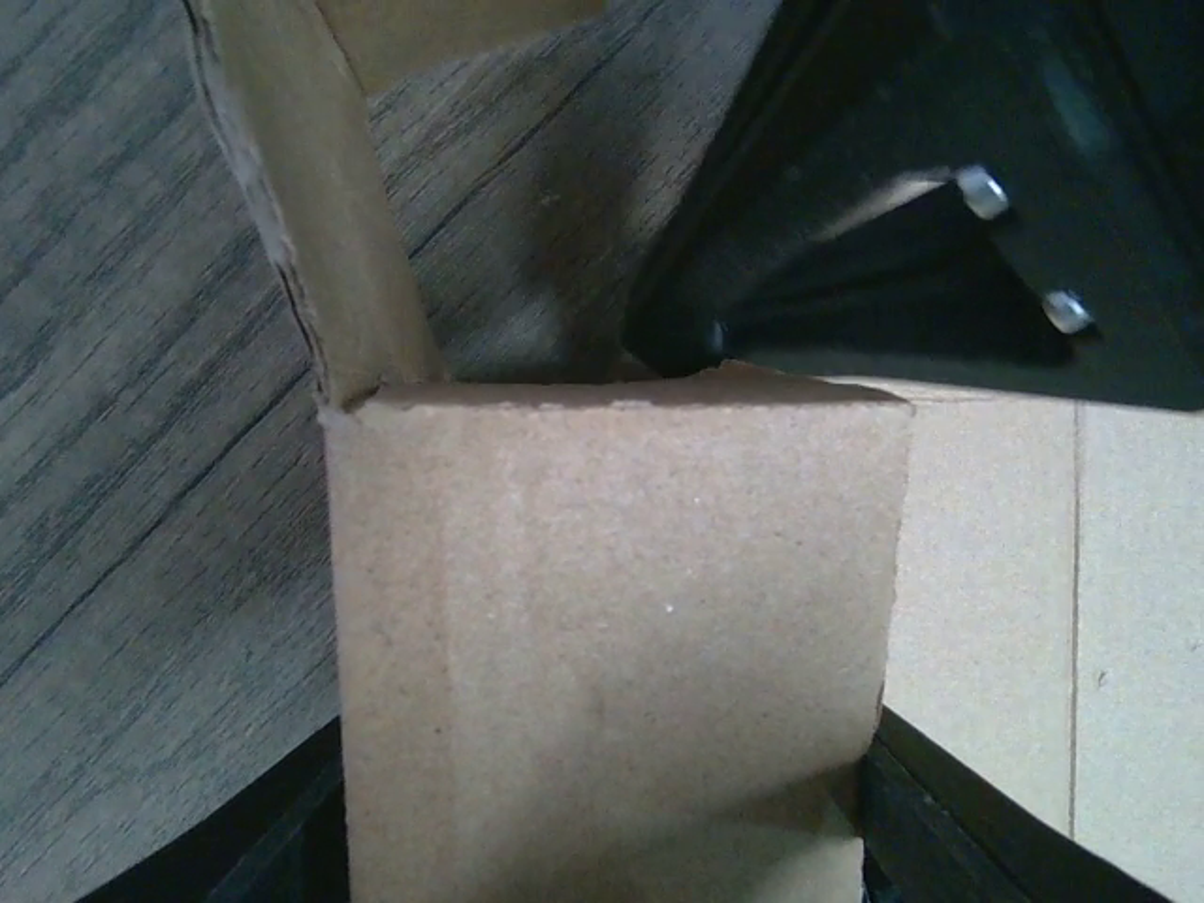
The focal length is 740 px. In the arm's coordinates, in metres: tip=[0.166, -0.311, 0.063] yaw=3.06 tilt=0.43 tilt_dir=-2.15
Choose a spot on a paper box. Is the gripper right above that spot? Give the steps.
Paper box: at (612, 593)
Going straight down, the gripper lands at: (614, 726)
Gap right in the image ≈ -0.007 m
Gap up in the image ≈ 0.025 m
Image right, in the arm's axes = (cos(yaw), sin(yaw)) = (cos(3.06), sin(3.06)) = (-0.997, 0.082)
Image up, in the arm's axes = (-sin(yaw), cos(yaw)) = (-0.082, -0.997)
Move = gap right * image right + gap up * image up = -0.007 * (-0.997, 0.082) + 0.025 * (-0.082, -0.997) = (0.005, -0.025) m
New position = tip + move = (0.166, -0.311) + (0.005, -0.025) = (0.171, -0.336) m
Distance to move = sqrt(0.005^2 + (-0.025)^2) = 0.025 m
Lined up (within 0.02 m)? 0.025 >= 0.02, so no
